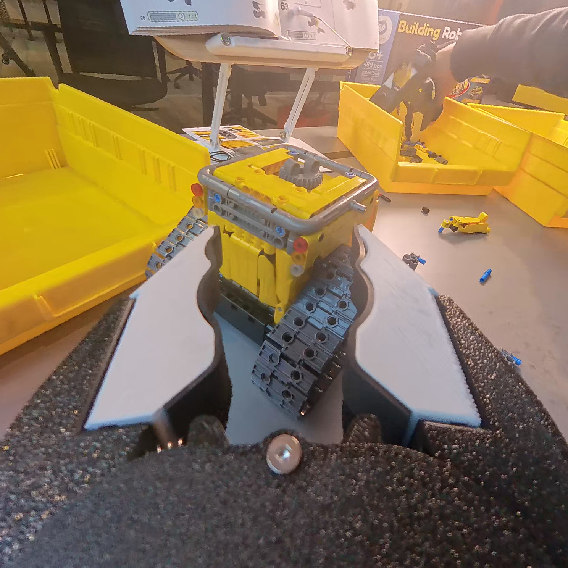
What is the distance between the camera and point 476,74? 436mm
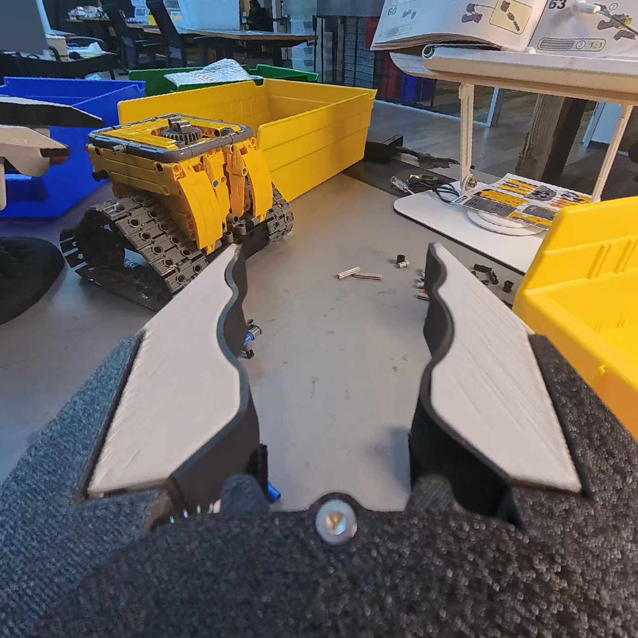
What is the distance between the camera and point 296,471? 198mm
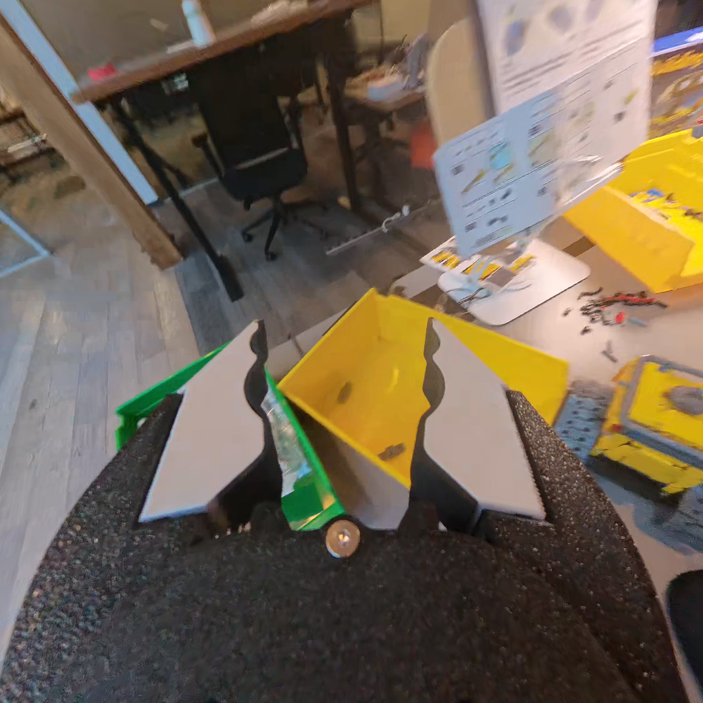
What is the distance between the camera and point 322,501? 390mm
